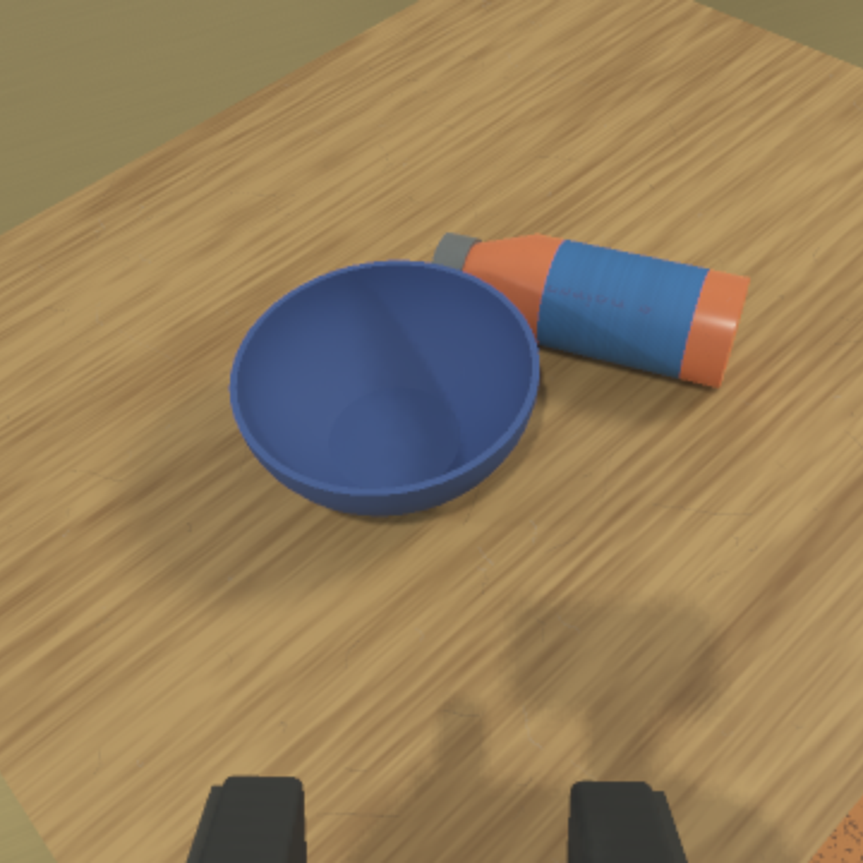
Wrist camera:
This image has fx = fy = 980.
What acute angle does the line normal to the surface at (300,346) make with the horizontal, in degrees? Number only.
30

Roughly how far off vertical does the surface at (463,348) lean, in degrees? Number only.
40

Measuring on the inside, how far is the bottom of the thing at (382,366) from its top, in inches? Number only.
1.6

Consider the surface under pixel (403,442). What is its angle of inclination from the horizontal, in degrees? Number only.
0

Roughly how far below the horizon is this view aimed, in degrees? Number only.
52

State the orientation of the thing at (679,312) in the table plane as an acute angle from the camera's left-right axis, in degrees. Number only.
22

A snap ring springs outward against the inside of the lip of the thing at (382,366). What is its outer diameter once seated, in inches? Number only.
4.1

